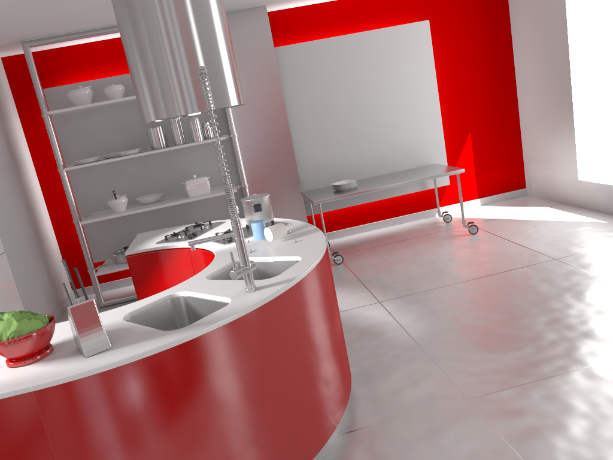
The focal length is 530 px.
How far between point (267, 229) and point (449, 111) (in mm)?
4081

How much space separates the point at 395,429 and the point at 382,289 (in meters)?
1.89

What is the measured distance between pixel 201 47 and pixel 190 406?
2006 millimetres

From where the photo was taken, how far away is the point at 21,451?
1732mm

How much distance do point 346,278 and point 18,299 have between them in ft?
9.30

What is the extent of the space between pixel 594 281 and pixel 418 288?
1247 millimetres

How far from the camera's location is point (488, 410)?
256 centimetres

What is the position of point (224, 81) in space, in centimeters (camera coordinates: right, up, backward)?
(-48, 87, -311)

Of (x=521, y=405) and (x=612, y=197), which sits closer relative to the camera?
(x=521, y=405)

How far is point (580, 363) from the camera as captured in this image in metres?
2.81

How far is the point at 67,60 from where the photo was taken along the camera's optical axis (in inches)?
214

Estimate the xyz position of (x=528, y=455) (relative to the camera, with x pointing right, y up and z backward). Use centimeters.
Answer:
(93, -94, -222)

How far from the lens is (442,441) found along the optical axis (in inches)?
95.0

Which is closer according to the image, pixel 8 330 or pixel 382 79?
pixel 8 330

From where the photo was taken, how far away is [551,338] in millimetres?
3108

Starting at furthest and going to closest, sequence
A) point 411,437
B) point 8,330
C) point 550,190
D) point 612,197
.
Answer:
point 550,190
point 612,197
point 411,437
point 8,330

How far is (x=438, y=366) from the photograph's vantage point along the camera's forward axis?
3.04m

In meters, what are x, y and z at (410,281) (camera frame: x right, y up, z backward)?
(0.87, -0.43, -4.44)

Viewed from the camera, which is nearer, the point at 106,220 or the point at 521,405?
the point at 521,405

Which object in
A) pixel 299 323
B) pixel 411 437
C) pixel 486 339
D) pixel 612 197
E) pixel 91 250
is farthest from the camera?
pixel 91 250

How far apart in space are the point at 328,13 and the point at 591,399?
467cm

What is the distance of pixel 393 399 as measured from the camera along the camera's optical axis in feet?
9.20

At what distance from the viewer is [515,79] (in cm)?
626
